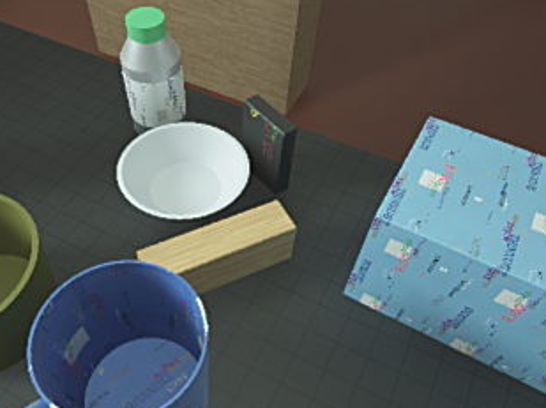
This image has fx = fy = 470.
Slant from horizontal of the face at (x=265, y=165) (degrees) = 90
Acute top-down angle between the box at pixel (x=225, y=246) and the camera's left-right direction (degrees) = 28
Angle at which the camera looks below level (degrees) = 50
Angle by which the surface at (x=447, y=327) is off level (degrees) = 90
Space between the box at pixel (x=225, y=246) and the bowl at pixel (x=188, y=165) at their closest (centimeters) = 1.6
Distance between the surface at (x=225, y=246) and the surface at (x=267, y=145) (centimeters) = 9.8
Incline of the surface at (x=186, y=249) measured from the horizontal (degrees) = 0
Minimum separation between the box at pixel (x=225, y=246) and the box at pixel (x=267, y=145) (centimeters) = 3.8
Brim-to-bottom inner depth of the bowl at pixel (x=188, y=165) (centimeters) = 2.5
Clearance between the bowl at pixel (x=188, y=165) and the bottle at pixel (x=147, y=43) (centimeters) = 1.5
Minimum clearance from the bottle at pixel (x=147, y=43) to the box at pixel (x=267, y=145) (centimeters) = 6.9
